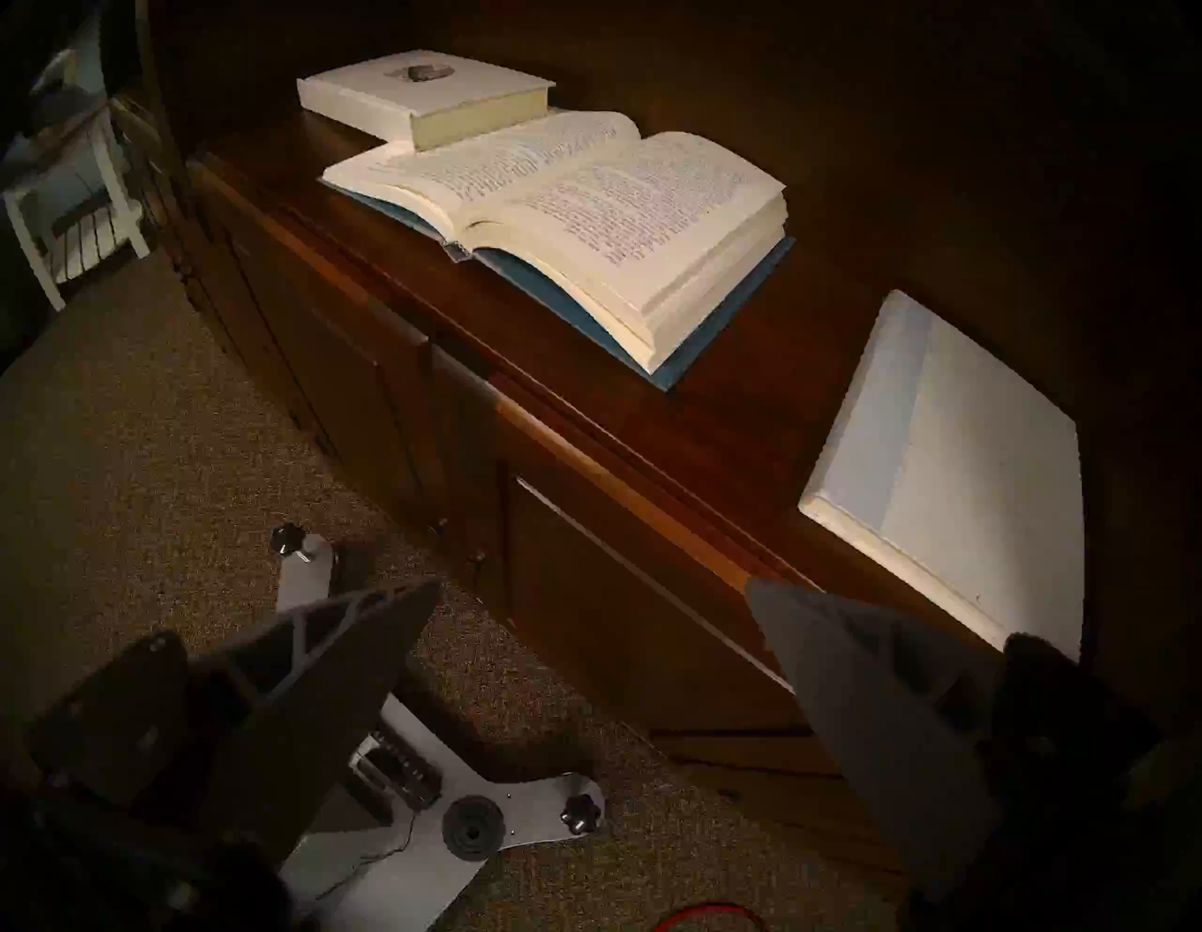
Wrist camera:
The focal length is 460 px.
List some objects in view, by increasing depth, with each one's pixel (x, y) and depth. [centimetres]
1. dark wooden cabinet: [706, 584]; 24.9 cm
2. closed white book: [942, 465]; 24.9 cm
3. open book: [649, 236]; 26.9 cm
4. closed white book: [421, 100]; 33.4 cm
5. dark wooden cabinet: [798, 753]; 33.8 cm
6. dark wooden cabinet: [466, 480]; 39.3 cm
7. dark wooden cabinet: [607, 625]; 41.7 cm
8. dark wooden cabinet: [823, 812]; 42.2 cm
9. dark wooden cabinet: [348, 392]; 45.6 cm
10. dark wooden cabinet: [220, 273]; 53.2 cm
11. dark wooden cabinet: [184, 235]; 54.8 cm
12. dark wooden cabinet: [198, 299]; 82.7 cm

